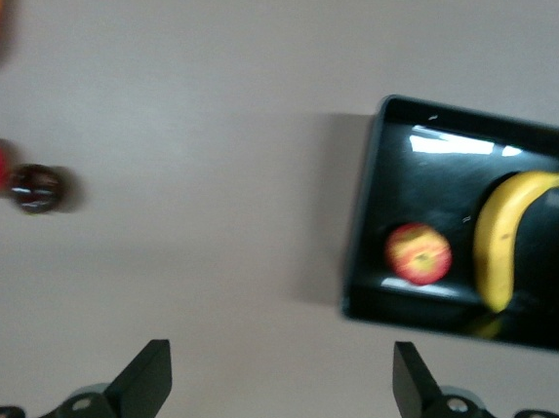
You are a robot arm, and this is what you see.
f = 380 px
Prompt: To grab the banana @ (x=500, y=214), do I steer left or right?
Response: right

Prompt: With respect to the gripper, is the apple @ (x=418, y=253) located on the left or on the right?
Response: right

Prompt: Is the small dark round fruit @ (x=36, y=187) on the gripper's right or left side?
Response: left

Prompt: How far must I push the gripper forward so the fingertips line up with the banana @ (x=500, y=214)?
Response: ~11.6 inches

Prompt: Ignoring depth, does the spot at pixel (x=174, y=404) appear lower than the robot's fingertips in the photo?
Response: yes

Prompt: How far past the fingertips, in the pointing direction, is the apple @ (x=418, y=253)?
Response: ~10.7 inches

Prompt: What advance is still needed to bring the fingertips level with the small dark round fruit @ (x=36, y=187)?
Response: ~11.0 inches

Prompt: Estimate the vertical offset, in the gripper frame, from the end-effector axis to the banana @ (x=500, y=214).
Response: 1.6 inches up

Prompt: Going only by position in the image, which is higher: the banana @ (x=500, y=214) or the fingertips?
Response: the banana @ (x=500, y=214)

